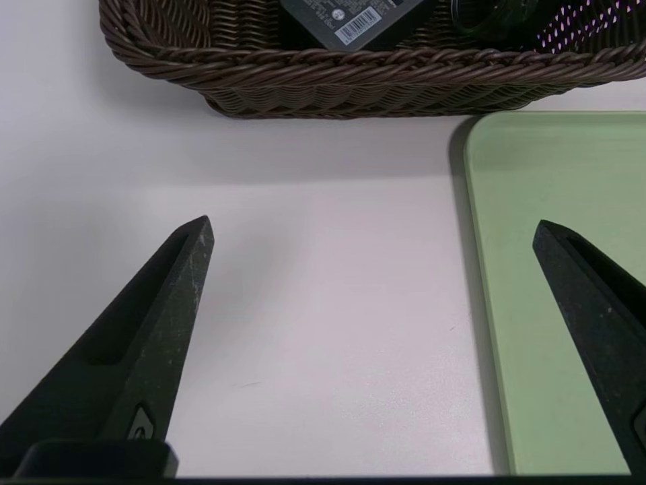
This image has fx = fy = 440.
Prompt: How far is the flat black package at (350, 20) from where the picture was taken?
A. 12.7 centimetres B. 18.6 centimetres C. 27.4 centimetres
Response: C.

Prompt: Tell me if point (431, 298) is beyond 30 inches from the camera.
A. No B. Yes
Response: A.

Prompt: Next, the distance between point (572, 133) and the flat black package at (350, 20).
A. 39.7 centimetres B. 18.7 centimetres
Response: B.

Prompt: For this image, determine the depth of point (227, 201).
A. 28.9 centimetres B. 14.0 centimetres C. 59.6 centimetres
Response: A.

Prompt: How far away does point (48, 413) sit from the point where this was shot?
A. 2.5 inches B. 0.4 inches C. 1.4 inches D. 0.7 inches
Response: A.

